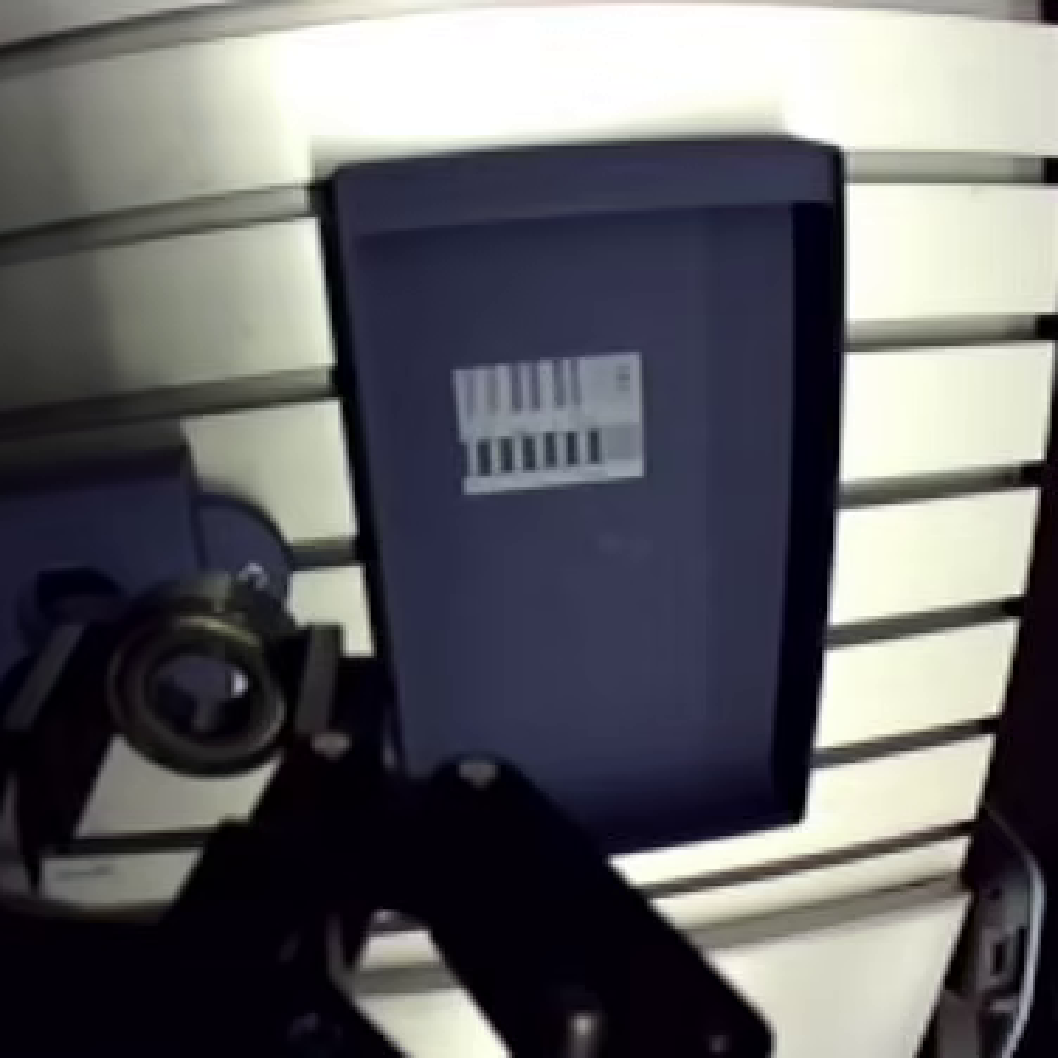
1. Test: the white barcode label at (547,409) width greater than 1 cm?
Yes.
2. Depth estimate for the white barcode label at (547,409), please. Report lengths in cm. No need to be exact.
Roughly 29 cm.
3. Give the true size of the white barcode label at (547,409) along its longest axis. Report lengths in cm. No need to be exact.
Roughly 5 cm.
